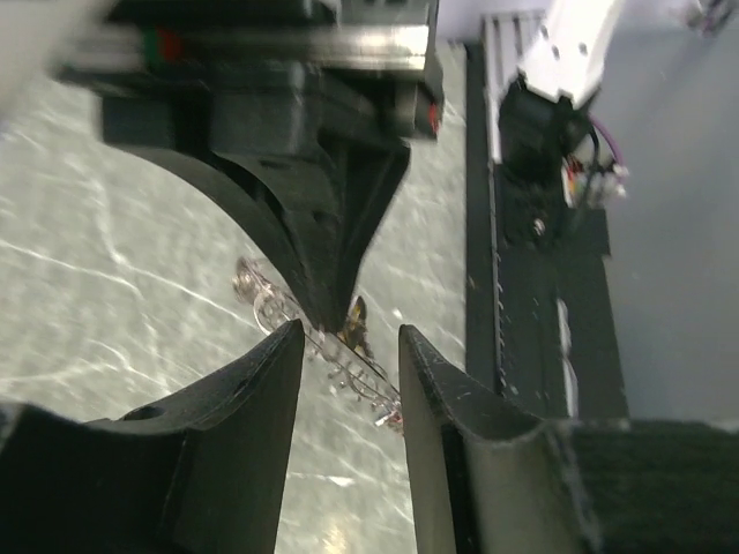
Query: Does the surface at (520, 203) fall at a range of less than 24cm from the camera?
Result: No
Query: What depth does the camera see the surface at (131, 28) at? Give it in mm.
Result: 85mm from the camera.
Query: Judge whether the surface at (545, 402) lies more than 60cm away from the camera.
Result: No
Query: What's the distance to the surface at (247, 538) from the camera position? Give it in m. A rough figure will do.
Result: 0.09m from the camera.
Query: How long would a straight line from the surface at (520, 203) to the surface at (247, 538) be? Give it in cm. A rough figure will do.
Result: Roughly 50cm in a straight line.
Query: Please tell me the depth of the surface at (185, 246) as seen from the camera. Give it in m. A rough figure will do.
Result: The camera is 0.57m from the surface at (185, 246).
